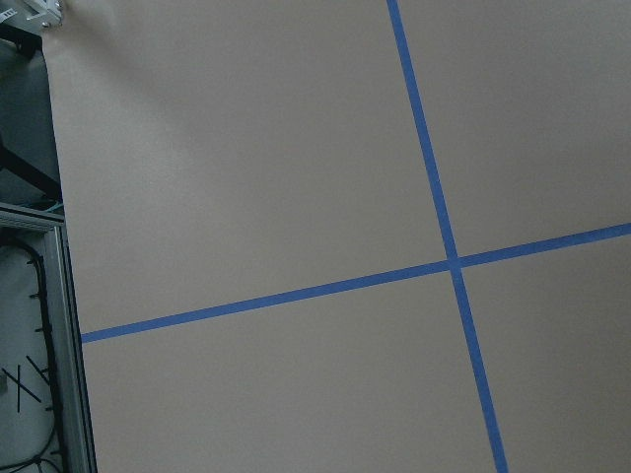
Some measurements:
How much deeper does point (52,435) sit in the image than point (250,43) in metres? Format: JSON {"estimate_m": 0.765}
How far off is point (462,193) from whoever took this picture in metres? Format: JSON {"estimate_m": 0.436}
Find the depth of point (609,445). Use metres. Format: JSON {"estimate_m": 0.393}
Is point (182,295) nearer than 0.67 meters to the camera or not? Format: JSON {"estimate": true}
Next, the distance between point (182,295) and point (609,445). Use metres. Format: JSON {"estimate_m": 0.418}
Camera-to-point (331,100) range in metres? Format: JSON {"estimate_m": 0.468}
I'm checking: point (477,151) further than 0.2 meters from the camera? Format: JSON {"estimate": true}
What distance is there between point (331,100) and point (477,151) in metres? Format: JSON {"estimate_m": 0.153}
